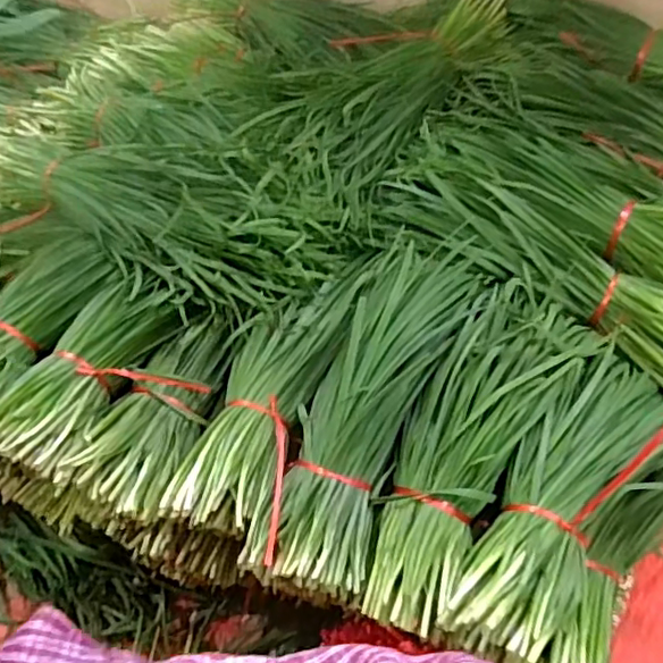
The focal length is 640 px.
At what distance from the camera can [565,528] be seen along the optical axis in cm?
56.9

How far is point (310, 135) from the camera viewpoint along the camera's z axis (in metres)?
0.80

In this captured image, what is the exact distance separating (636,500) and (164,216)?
59.3 cm

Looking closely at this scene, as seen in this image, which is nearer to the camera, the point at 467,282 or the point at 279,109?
the point at 467,282

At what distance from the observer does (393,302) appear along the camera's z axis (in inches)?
26.80

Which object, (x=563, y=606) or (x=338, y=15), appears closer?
(x=563, y=606)

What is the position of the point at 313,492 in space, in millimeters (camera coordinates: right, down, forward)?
(-17, 153, 612)

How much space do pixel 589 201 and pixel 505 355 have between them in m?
0.24

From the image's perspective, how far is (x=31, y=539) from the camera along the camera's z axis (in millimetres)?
771

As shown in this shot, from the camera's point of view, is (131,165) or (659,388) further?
(131,165)

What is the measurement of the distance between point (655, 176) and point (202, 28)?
754 millimetres

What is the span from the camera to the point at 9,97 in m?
1.26

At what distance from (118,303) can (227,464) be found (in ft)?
0.81

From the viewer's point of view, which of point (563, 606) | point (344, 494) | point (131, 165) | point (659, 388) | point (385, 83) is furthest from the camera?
point (385, 83)

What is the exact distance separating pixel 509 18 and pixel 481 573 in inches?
32.84

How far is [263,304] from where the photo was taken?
72.3 centimetres

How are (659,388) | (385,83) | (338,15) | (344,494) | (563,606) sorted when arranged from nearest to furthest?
(563,606)
(344,494)
(659,388)
(385,83)
(338,15)

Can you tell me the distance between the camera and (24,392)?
27.36 inches

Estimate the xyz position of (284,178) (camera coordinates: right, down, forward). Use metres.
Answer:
(-0.055, -0.180, 0.758)

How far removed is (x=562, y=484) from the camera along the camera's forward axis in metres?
0.59

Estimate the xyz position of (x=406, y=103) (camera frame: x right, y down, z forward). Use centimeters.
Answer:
(10.5, -31.5, 89.3)

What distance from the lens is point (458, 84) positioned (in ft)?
3.02

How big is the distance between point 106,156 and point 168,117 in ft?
0.33
